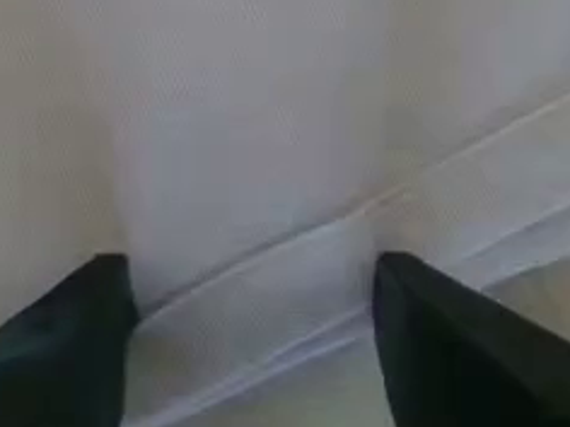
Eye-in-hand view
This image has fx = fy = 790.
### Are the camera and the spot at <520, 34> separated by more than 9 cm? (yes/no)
Yes.

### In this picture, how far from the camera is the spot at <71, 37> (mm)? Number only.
105

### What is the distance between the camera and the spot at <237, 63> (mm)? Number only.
109

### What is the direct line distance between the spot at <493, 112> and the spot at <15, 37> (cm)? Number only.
6.8

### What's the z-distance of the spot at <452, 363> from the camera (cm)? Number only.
8.8

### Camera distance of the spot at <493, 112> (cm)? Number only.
11.4

